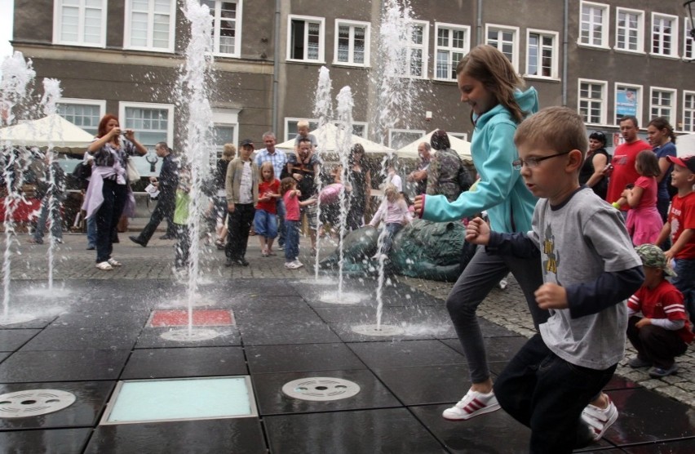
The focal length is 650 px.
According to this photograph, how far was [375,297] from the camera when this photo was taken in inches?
282

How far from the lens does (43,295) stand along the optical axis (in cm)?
668

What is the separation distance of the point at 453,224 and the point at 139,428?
21.1ft

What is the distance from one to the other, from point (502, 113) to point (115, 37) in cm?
2100

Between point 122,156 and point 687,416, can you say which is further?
point 122,156

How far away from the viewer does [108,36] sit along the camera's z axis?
846 inches

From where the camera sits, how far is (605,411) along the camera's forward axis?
2.81m

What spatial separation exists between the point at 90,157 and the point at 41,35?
15036 millimetres

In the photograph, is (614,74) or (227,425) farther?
(614,74)

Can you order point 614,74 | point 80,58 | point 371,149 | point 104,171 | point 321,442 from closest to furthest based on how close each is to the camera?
point 321,442 < point 104,171 < point 371,149 < point 80,58 < point 614,74

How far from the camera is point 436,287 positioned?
8.02 meters

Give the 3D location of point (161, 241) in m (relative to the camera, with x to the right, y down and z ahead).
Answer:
(-4.03, 0.31, 14.09)

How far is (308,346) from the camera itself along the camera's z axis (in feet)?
15.3

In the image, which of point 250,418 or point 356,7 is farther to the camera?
point 356,7

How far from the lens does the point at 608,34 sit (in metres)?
27.8

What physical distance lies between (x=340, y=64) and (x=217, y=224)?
40.2 ft

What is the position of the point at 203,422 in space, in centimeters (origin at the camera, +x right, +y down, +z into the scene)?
(-69, 93, 312)

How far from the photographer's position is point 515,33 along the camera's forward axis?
85.9 feet

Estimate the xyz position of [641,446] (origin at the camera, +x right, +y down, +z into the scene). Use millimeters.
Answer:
(1328, 989, 2945)

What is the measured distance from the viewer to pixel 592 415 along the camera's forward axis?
111 inches

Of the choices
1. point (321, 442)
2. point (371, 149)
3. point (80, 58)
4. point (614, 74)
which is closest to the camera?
point (321, 442)

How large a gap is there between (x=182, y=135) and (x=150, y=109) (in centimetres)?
135

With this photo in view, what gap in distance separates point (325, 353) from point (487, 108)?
2052 mm
